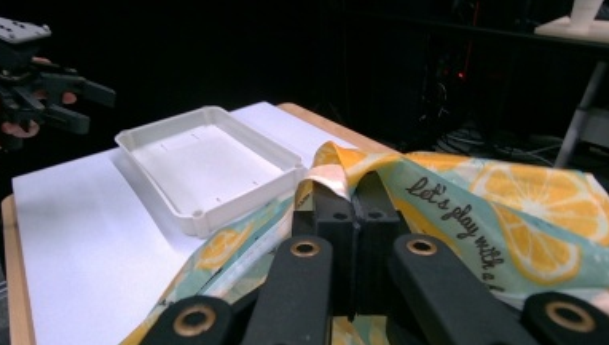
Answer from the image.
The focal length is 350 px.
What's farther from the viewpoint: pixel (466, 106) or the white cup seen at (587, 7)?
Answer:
pixel (466, 106)
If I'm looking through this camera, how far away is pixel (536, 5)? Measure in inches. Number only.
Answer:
52
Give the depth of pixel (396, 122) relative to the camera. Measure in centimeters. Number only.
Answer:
188
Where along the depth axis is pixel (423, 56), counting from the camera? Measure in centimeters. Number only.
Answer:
162
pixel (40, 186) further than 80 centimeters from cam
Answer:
no
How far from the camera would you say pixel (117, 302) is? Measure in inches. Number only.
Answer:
15
